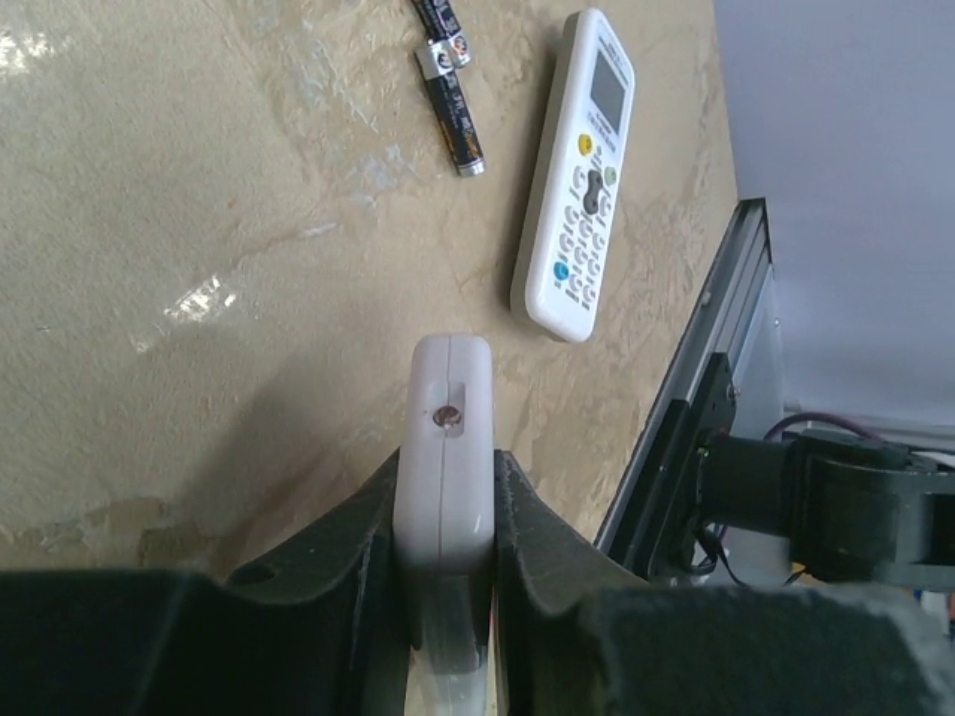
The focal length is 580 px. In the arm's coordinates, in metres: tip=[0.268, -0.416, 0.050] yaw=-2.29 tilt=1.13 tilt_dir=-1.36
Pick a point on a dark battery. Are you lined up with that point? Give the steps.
Dark battery: pixel (442, 85)
Spot straight below the gripper: (353, 442)
Offset right in the image ≈ 0.026 m
Offset up in the image ≈ 0.111 m
Image right, in the arm's axes = (cos(yaw), sin(yaw)) = (cos(-2.29), sin(-2.29)) = (-0.659, -0.752)
Image up, in the arm's axes = (-sin(yaw), cos(yaw)) = (0.752, -0.659)
Move = offset right × image right + offset up × image up = 0.026 × (-0.659, -0.752) + 0.111 × (0.752, -0.659) = (0.066, -0.093) m
New position = tip + move = (0.268, -0.416) + (0.066, -0.093) = (0.334, -0.509) m
Length of the move = √(0.066² + (-0.093)²) = 0.114 m
Lined up (within 0.02 m)? 0.114 ≥ 0.02, so no
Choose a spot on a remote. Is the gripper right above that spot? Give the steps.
Remote: pixel (558, 275)
Spot straight below the gripper: (353, 442)
Offset right in the image ≈ 0.077 m
Offset up in the image ≈ 0.054 m
Image right, in the arm's axes = (cos(yaw), sin(yaw)) = (cos(-2.29), sin(-2.29)) = (-0.659, -0.752)
Image up, in the arm's axes = (-sin(yaw), cos(yaw)) = (0.752, -0.659)
Move = offset right × image right + offset up × image up = 0.077 × (-0.659, -0.752) + 0.054 × (0.752, -0.659) = (-0.010, -0.093) m
New position = tip + move = (0.268, -0.416) + (-0.010, -0.093) = (0.258, -0.509) m
Length of the move = √((-0.010)² + (-0.093)²) = 0.094 m
Lined up (within 0.02 m)? 0.094 ≥ 0.02, so no
